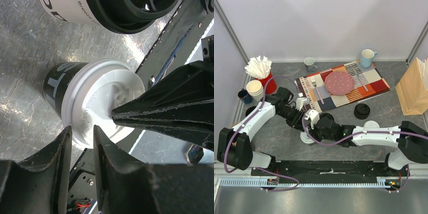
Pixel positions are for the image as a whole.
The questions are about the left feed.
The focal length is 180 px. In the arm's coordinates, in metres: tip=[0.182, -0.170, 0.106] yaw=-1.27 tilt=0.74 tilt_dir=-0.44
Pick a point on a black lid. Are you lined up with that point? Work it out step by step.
Black lid: pixel (117, 13)
Going straight down, the gripper lands at: (82, 129)
Gap right in the picture ≈ 0.019 m
Gap up in the picture ≈ 0.088 m
Picture right, in the arm's axes = (cos(yaw), sin(yaw)) = (cos(-1.27), sin(-1.27)) = (0.296, -0.955)
Picture up, in the arm's axes = (-sin(yaw), cos(yaw)) = (0.955, 0.296)
Move = gap right * picture right + gap up * picture up = 0.019 * (0.296, -0.955) + 0.088 * (0.955, 0.296) = (0.090, 0.008) m
New position = tip + move = (0.182, -0.170) + (0.090, 0.008) = (0.272, -0.162) m
Distance to move = sqrt(0.090^2 + 0.008^2) = 0.090 m
Lined up (within 0.02 m)? 0.090 >= 0.02, so no
